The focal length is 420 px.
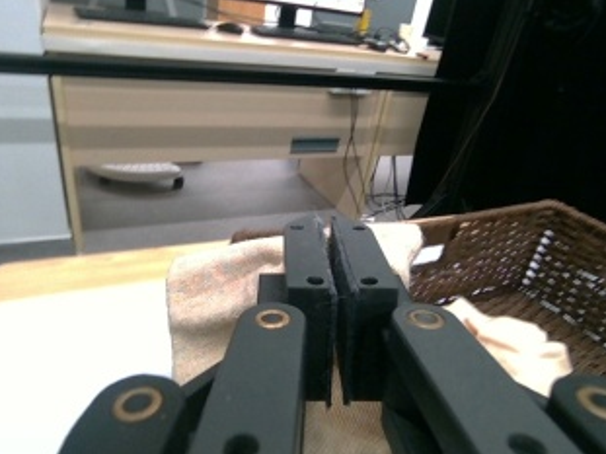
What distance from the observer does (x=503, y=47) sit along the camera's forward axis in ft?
4.75

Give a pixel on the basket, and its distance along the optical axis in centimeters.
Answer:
(587, 258), 45.4 centimeters

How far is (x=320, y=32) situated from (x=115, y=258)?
5.466ft

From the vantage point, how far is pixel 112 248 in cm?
154.2

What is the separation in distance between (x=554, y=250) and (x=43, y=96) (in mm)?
1322

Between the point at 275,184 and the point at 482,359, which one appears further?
the point at 275,184

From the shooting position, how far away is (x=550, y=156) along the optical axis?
1.48 meters

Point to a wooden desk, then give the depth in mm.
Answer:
(238, 112), 1516 mm

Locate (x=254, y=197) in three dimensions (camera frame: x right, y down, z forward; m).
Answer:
(-0.243, -0.144, 2.083)

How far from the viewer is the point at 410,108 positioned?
1.82m

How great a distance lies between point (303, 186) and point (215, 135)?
2.757 ft

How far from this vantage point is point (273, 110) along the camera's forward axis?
156.7cm

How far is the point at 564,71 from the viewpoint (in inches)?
56.27

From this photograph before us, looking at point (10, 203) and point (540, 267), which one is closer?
point (540, 267)

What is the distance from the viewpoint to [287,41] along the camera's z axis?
1.54 meters

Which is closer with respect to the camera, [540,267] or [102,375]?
[102,375]

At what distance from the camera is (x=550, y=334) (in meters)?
0.46

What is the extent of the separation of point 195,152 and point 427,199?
1.01 meters

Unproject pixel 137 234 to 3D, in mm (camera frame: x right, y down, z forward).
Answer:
(-658, 31, 1645)
